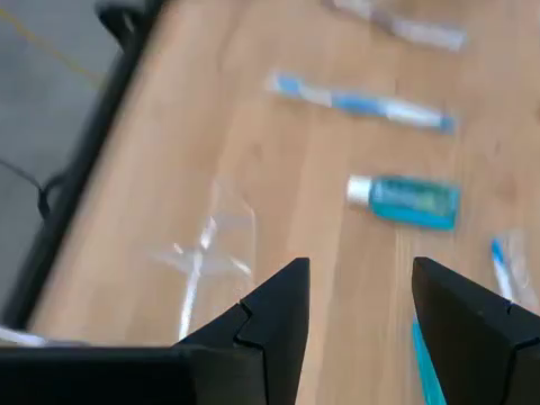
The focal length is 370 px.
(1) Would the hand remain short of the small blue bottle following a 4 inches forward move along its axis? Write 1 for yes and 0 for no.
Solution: 1
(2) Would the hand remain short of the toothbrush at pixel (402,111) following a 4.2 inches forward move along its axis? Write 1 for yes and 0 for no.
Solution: 1
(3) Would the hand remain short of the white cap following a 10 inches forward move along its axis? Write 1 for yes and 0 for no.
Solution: 0
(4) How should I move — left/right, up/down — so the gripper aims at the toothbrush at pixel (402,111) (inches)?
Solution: Right: 2.4 inches, up: 0.9 inches.
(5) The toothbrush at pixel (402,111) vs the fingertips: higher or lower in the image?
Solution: Higher.
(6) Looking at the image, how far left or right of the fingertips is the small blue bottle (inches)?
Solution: Right: 2.1 inches.
